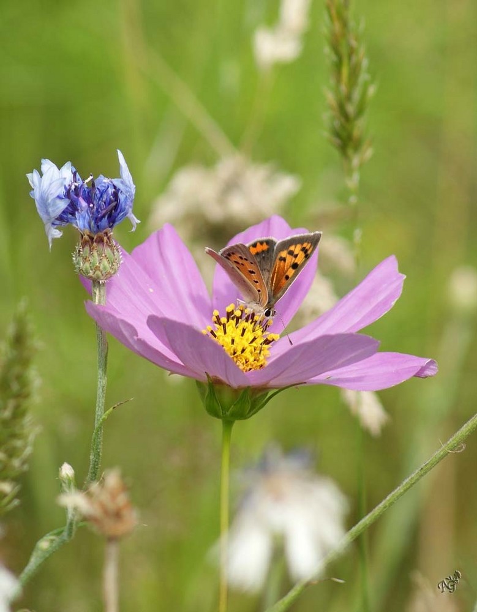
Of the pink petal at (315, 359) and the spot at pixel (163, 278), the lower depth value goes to the pink petal at (315, 359).
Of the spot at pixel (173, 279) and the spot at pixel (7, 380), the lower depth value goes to the spot at pixel (7, 380).
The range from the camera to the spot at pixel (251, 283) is 26.0 centimeters.
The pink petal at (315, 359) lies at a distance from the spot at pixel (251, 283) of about 5.0 centimeters.
